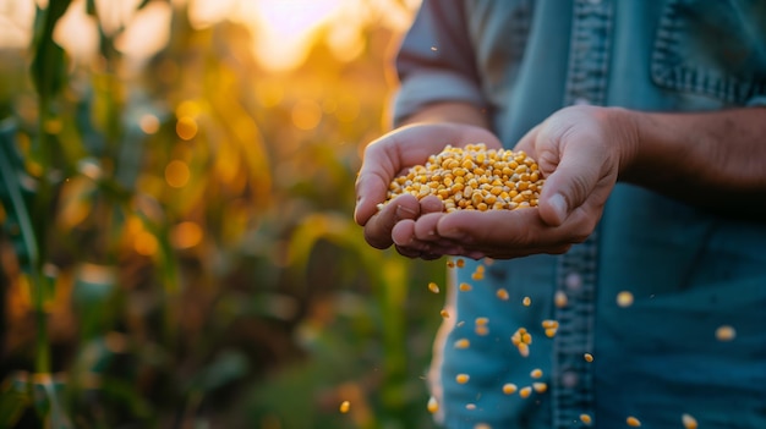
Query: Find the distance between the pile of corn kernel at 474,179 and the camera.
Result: 83.3 centimeters
